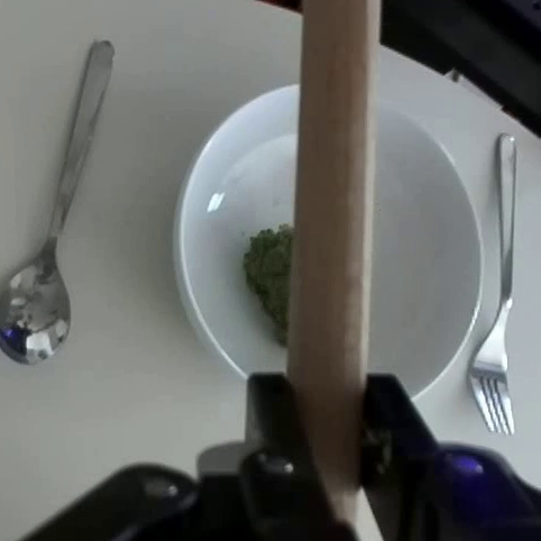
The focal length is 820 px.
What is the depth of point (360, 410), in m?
0.16
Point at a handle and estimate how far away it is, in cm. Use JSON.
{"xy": [331, 172], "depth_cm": 15.5}
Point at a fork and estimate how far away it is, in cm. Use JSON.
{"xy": [492, 359], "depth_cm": 51.6}
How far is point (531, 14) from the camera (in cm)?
54.8
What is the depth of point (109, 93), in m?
0.46
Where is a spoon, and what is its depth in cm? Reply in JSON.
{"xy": [33, 306], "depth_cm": 41.8}
